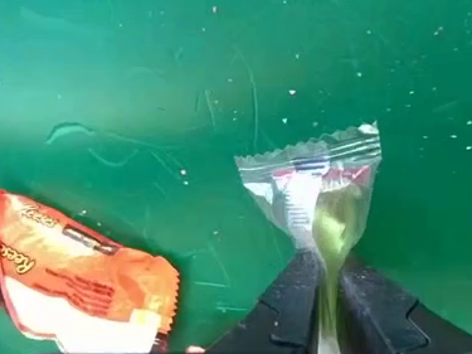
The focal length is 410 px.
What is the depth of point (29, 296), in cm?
14.3
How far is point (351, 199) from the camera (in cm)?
10.3
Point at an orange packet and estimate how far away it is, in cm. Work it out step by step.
Pixel: (86, 291)
Endpoints: (35, 338), (85, 226)
Size in the image = sqrt((85 - 35)^2 + (338 - 226)^2) = 123 px
Actual size: about 4.5 cm
Distance = focal length * actual size / size in the image = 410 * 4.5 / 123 = 15.0 cm
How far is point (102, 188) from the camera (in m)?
0.14
